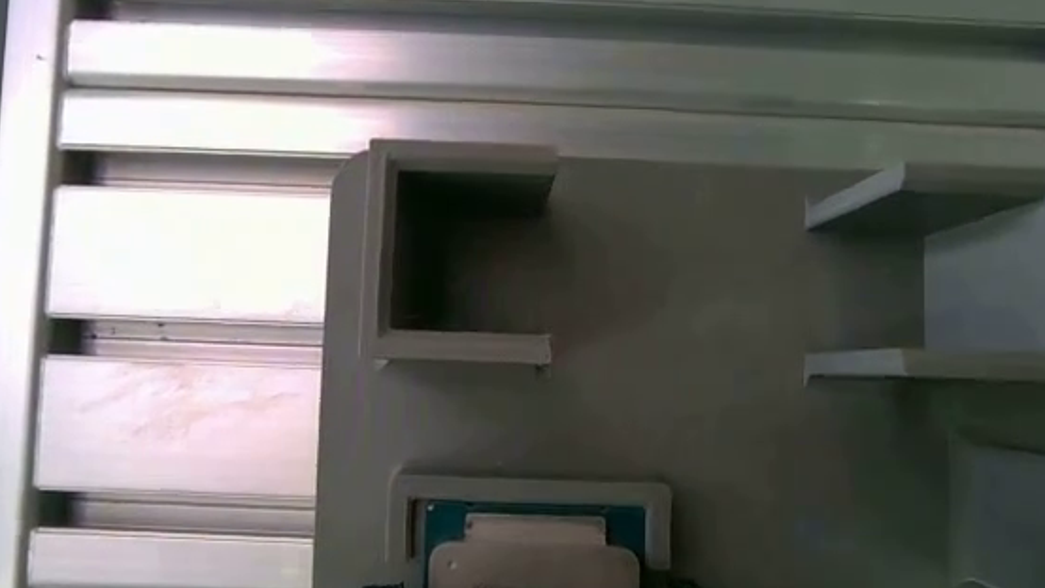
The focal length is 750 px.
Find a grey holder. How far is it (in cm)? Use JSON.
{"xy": [1002, 232], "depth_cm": 14.4}
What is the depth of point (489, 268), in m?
0.168
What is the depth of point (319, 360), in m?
0.174
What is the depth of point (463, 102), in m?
0.178
